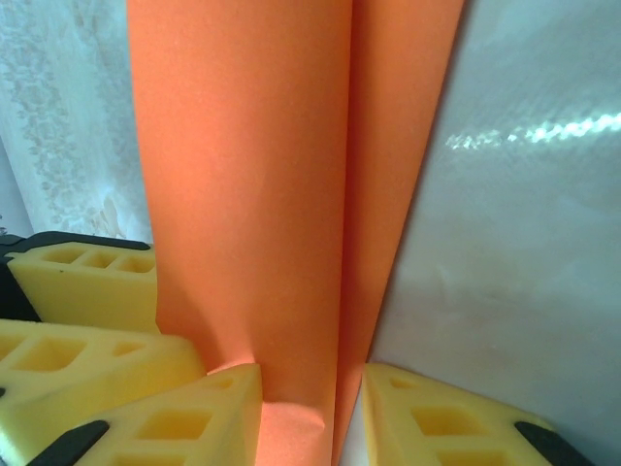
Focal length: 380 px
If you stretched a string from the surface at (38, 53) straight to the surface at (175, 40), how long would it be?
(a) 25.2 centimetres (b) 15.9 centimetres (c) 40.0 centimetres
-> (a) 25.2 centimetres
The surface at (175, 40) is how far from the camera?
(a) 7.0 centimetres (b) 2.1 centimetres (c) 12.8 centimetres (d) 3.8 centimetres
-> (a) 7.0 centimetres
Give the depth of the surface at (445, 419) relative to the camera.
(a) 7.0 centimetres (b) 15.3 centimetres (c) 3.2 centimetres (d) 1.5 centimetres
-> (a) 7.0 centimetres
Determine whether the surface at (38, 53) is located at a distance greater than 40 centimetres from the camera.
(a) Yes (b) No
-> (b) No
